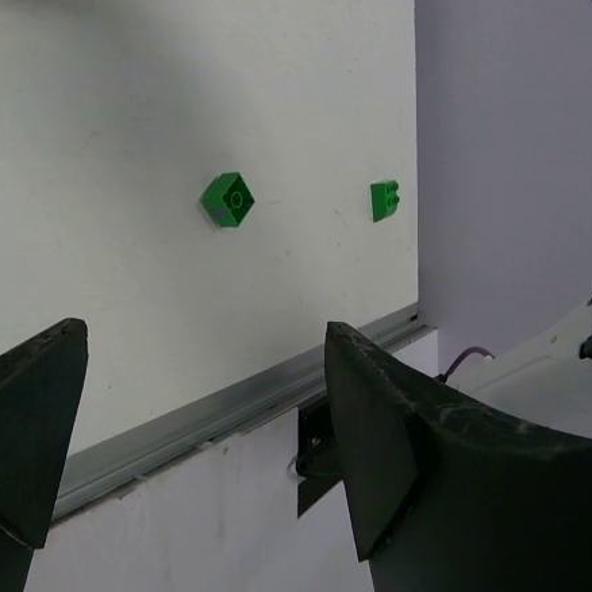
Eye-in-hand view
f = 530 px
### In the real world, how wide is the small green brick at (227, 200)? Round it. Reply in plain English.
The real-world width of the small green brick at (227, 200) is close to 0.04 m.

### How far into the scene is the small green brick at (227, 200), counting from the camera? Round it. Reply in plain English.
Relative to the camera, the small green brick at (227, 200) sits at a depth of 0.42 m.

